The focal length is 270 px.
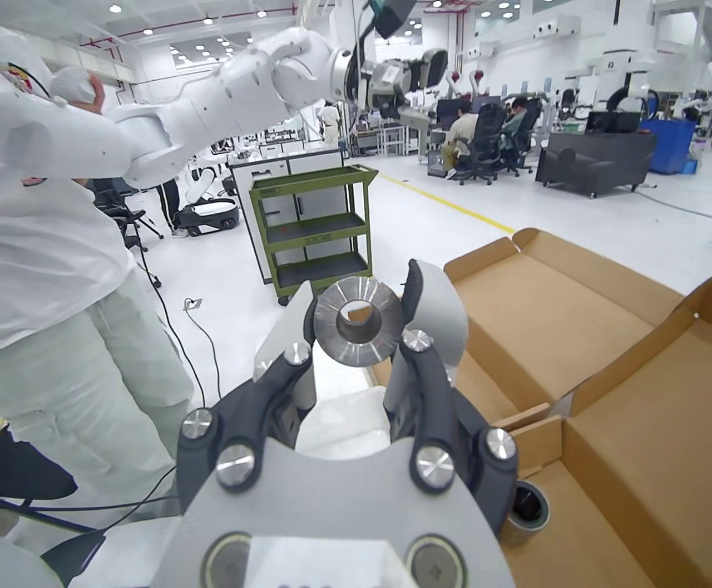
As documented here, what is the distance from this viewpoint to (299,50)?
40.2cm

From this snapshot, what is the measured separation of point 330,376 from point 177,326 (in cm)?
162.7

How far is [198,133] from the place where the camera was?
0.437m

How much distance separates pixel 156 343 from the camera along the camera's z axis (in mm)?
636

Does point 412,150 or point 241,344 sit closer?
point 241,344

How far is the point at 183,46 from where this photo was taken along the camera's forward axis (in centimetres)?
520.2

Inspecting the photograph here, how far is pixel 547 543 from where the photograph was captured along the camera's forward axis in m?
0.266

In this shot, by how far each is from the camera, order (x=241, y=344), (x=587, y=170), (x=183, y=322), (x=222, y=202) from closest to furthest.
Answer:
(x=241, y=344) < (x=183, y=322) < (x=587, y=170) < (x=222, y=202)

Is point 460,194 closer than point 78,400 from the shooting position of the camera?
No

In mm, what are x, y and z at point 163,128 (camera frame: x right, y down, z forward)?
(-310, -256, 427)

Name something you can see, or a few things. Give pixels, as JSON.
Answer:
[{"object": "ring", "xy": [359, 322]}]

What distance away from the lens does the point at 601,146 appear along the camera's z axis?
7.476ft

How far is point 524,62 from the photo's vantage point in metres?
4.543

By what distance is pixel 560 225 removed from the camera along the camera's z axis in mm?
2133

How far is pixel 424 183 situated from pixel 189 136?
3.709 m

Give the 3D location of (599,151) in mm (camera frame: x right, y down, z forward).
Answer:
(2390, -1222, 2307)

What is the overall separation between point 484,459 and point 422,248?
2.177m

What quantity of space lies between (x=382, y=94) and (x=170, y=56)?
7.658 metres
